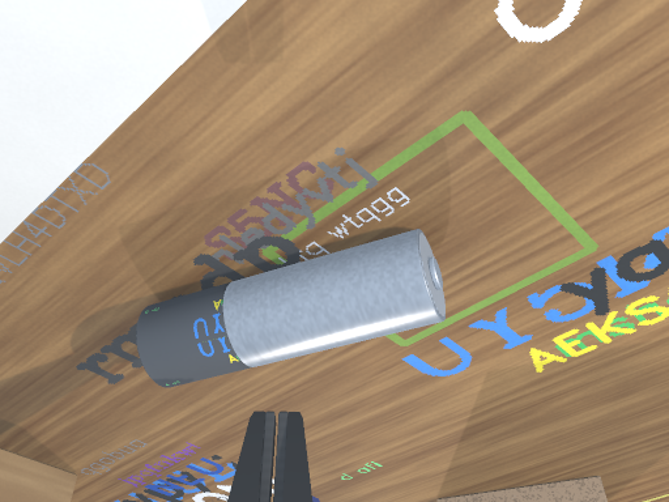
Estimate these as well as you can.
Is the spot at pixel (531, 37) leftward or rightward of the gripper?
right
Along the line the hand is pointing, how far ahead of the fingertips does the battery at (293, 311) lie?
approximately 2.2 centimetres
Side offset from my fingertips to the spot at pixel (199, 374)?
left: 2.0 centimetres
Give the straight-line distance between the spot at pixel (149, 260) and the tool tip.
approximately 5.1 centimetres
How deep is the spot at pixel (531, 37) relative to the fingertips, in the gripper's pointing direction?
approximately 4.0 centimetres
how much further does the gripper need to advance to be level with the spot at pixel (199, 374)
approximately 1.9 centimetres
